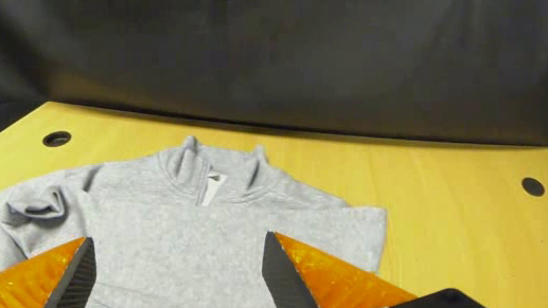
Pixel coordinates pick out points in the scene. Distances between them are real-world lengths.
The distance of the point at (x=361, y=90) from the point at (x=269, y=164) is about 187 millimetres.
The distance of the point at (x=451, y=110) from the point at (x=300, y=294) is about 505 millimetres.
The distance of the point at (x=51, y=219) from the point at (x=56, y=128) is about 269 millimetres.
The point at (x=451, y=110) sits 508 millimetres from the camera.
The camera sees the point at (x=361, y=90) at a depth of 501 millimetres.
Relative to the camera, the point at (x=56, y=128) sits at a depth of 518 millimetres.
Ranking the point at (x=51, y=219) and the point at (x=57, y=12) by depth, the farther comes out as the point at (x=57, y=12).
